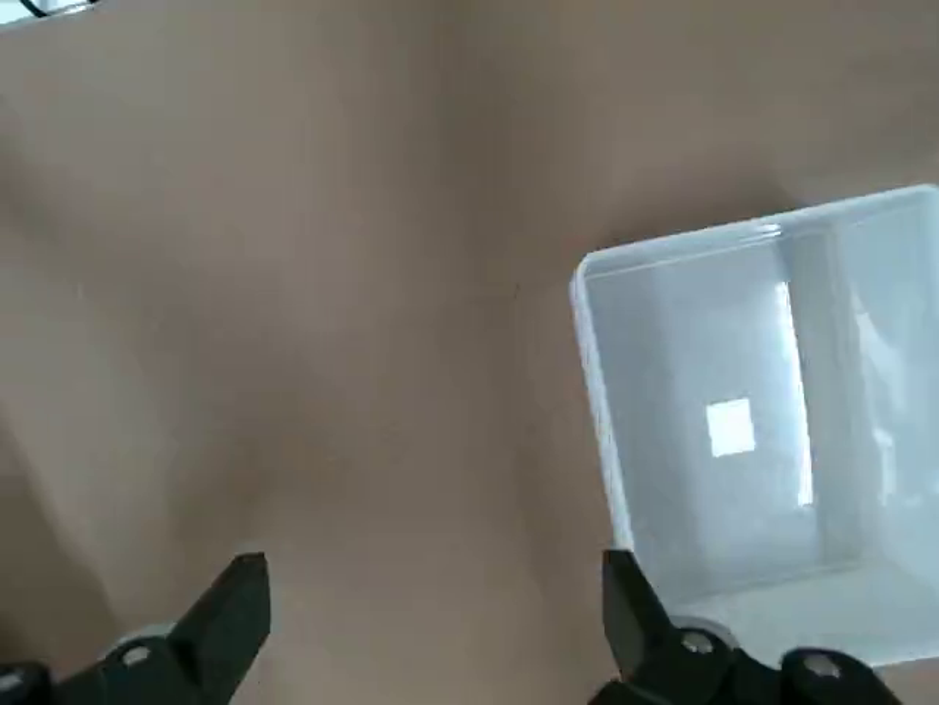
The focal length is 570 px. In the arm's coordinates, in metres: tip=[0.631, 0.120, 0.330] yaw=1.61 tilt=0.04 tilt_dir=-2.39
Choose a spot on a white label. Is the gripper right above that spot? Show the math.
White label: at (729, 426)
Where the gripper would land: (472, 386)
Gap right in the picture ~ 0.217 m
Gap up in the picture ~ -0.036 m
Picture right, in the arm's axes = (cos(yaw), sin(yaw)) = (cos(1.61), sin(1.61)) = (-0.039, 0.999)
Picture up, in the arm's axes = (-sin(yaw), cos(yaw)) = (-0.999, -0.039)
Move = gap right * picture right + gap up * picture up = 0.217 * (-0.039, 0.999) + (-0.036) * (-0.999, -0.039) = (0.028, 0.218) m
Goal = tip + move = (0.631, 0.120) + (0.028, 0.218) = (0.659, 0.338) m
Length of the move = sqrt(0.028**2 + 0.218**2) = 0.220 m
Lined up (within 0.02 m)? 0.220 >= 0.02, so no
